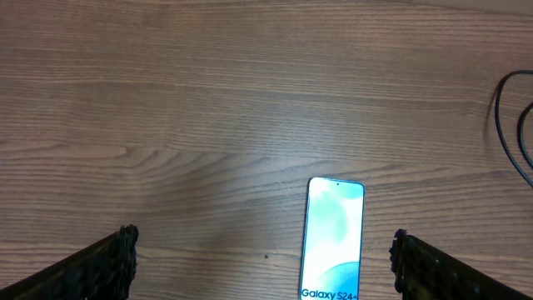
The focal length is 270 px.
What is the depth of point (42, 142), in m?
0.339
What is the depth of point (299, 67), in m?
0.386
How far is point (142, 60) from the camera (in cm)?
36.8
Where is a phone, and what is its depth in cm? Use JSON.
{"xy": [336, 196], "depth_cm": 35.4}
